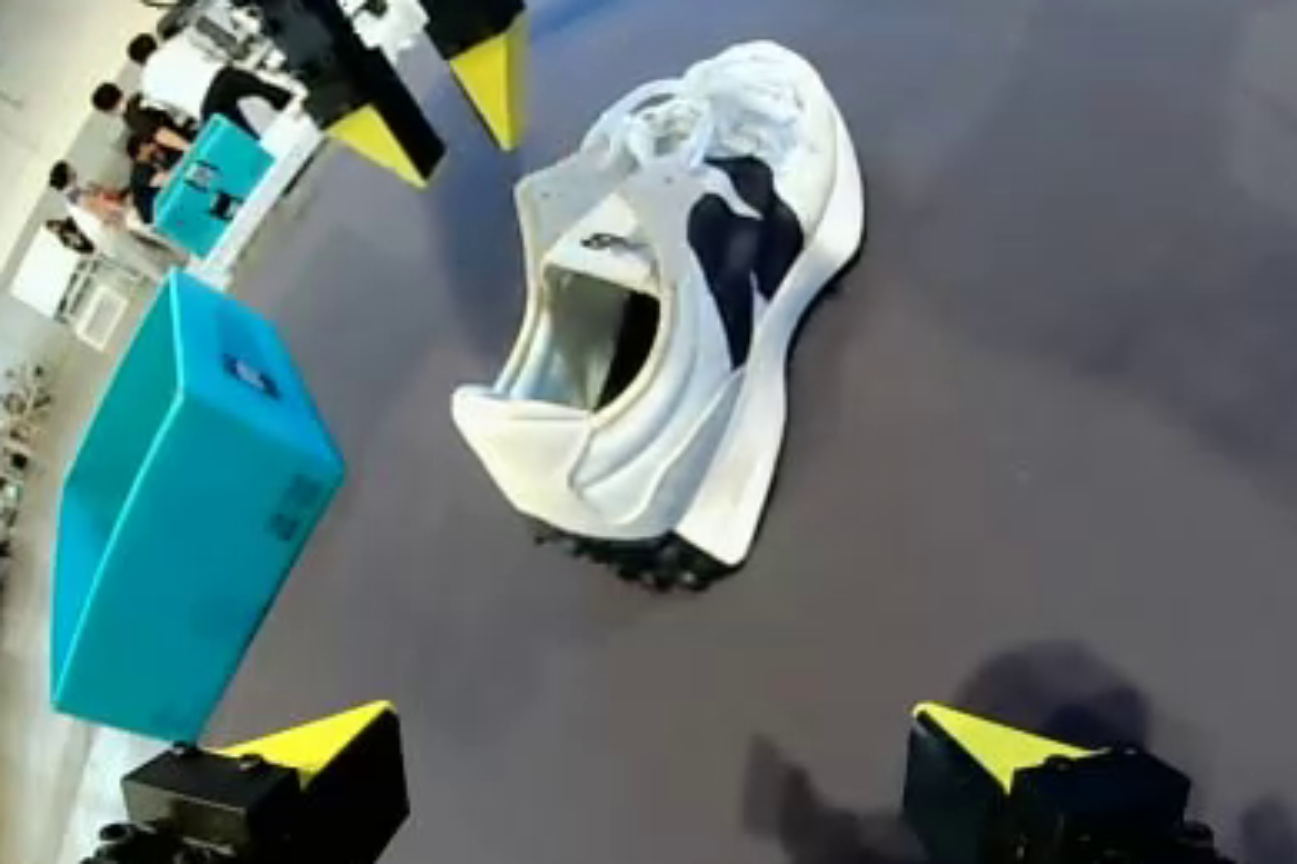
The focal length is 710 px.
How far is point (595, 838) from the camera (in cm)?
26.3
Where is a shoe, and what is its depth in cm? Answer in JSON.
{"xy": [698, 225], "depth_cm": 26.0}
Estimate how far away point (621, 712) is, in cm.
28.4
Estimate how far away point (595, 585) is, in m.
0.319
